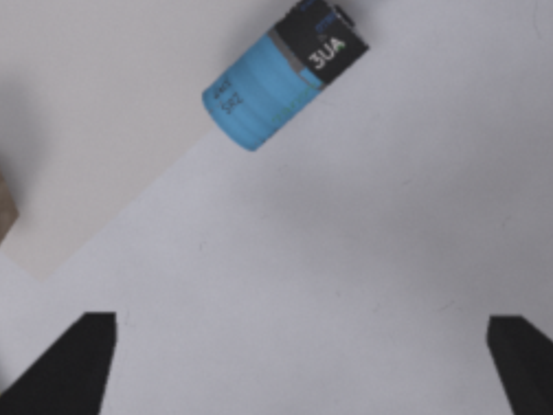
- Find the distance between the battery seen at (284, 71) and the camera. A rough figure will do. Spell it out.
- twenty centimetres
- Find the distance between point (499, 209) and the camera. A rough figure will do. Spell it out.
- twenty-five centimetres
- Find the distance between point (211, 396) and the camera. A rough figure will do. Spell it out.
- twenty-nine centimetres
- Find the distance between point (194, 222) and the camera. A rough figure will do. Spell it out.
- twenty-five centimetres
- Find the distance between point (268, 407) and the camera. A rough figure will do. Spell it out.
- thirty centimetres
